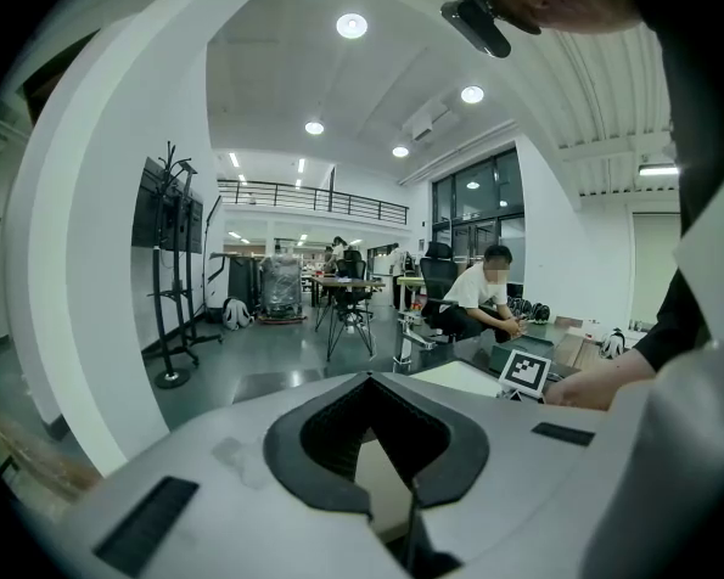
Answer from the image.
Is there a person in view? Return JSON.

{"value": true}

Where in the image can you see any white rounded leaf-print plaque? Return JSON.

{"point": null}

